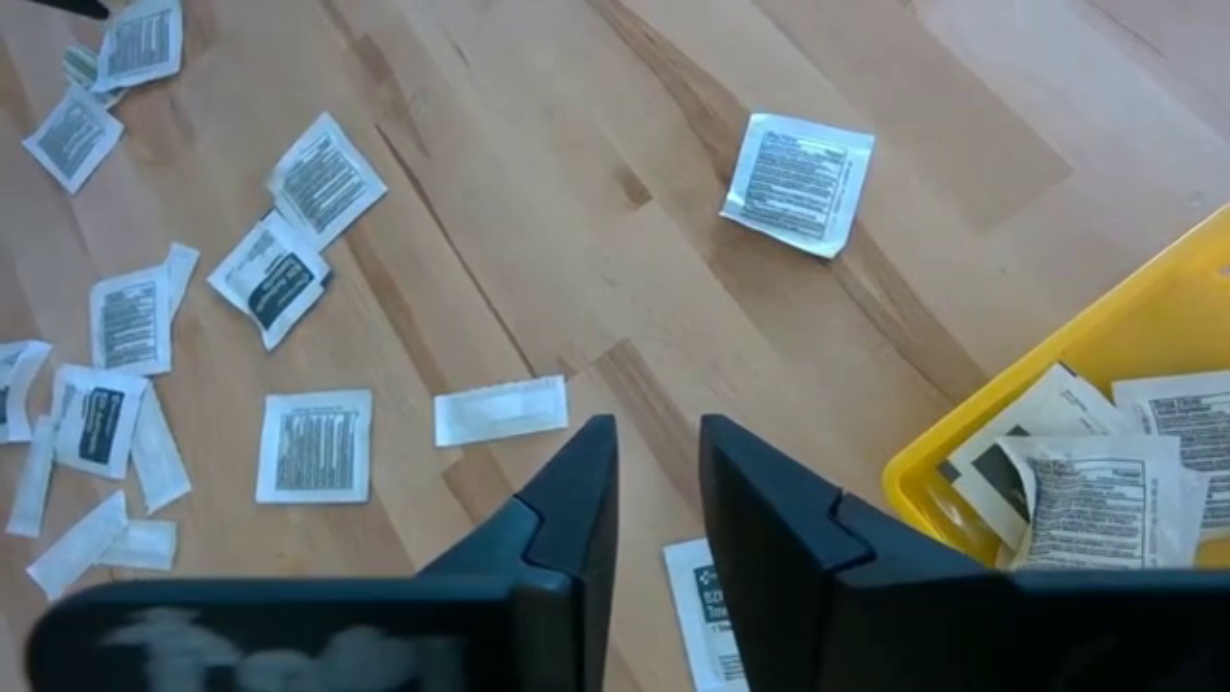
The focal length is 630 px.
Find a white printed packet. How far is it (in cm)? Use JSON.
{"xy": [314, 469], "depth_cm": 28.5}
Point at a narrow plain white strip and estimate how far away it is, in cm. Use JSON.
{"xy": [87, 539], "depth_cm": 30.7}
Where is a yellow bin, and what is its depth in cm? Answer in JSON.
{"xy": [1150, 333], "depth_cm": 21.4}
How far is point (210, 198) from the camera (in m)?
0.330
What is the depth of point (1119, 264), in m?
0.225
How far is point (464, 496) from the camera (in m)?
0.267
